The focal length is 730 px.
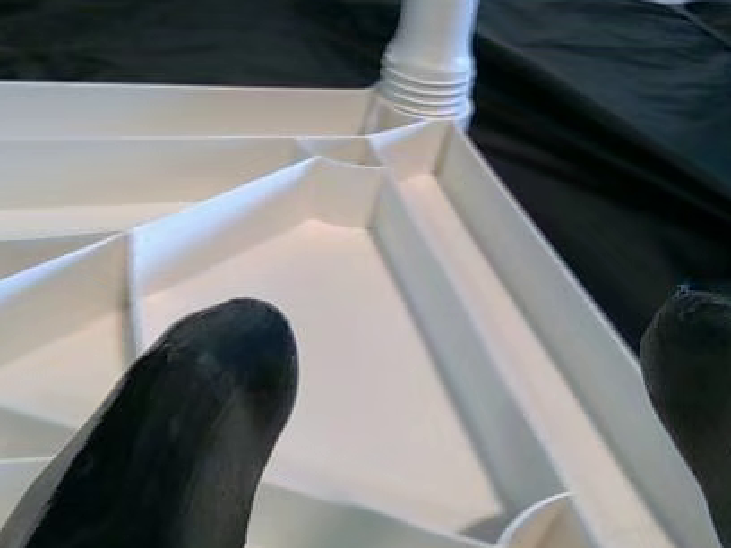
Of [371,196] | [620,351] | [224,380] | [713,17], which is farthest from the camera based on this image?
[713,17]

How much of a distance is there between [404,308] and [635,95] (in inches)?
12.82

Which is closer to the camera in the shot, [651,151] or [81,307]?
[81,307]

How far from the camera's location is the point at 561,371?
0.858 feet

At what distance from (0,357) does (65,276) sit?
0.03 metres

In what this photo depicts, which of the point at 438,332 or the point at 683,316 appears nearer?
the point at 683,316

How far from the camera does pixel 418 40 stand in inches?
13.81

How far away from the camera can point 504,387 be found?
232mm

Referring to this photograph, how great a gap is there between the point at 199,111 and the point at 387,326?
143 mm

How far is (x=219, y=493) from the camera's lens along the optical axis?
0.07 meters

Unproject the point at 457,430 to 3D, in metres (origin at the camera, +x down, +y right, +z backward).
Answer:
(0.052, 0.031, -0.236)

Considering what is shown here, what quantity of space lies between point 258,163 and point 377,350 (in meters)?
0.11

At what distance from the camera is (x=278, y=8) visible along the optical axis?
51.4cm

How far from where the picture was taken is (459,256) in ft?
1.03

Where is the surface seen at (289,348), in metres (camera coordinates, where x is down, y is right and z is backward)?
(0.010, -0.010, -0.102)

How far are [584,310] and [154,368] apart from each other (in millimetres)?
213

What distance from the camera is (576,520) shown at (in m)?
0.19

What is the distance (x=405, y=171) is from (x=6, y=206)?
0.573 feet

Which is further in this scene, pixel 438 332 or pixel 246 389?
pixel 438 332

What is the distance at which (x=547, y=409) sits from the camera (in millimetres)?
245

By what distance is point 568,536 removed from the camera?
19.3 cm

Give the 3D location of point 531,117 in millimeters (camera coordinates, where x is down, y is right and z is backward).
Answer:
(-96, 102, -439)

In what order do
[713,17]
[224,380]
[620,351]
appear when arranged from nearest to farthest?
1. [224,380]
2. [620,351]
3. [713,17]
